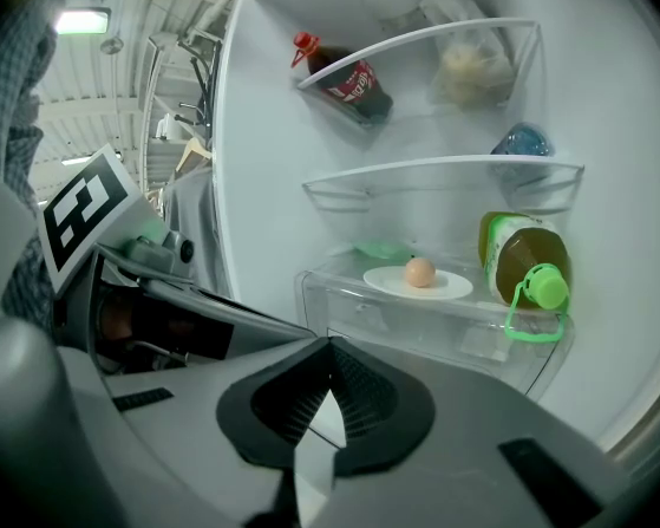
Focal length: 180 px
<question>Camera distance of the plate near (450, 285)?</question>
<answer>approximately 23.0 centimetres</answer>
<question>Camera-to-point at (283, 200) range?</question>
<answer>approximately 28.0 centimetres</answer>
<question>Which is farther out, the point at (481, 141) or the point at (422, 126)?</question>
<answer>the point at (422, 126)</answer>
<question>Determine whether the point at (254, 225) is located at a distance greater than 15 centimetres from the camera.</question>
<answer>yes</answer>
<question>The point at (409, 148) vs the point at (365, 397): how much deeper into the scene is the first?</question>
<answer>approximately 32.6 centimetres</answer>
